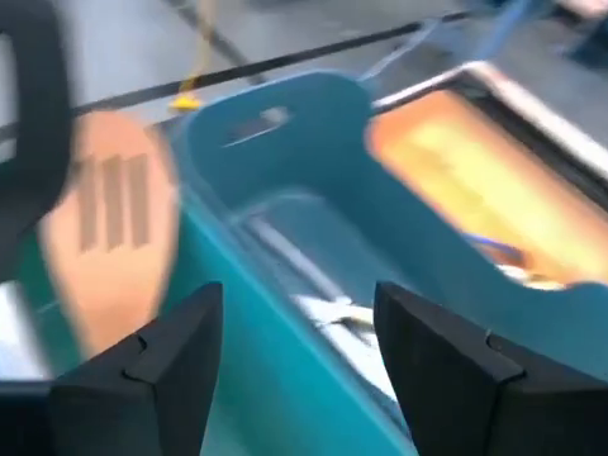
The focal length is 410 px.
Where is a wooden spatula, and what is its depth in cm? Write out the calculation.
Pixel: (109, 232)
Endpoints: (78, 335), (144, 127)
Apparent span = sqrt((144 - 78)^2 + (335 - 127)^2) = 218 px
Actual span: about 10.1 cm
Distance from the camera = focal length * actual span / apparent span = 410 * 10.1 / 218 = 19.0 cm
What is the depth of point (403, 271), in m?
0.357
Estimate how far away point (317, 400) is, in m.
0.181
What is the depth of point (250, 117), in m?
0.277
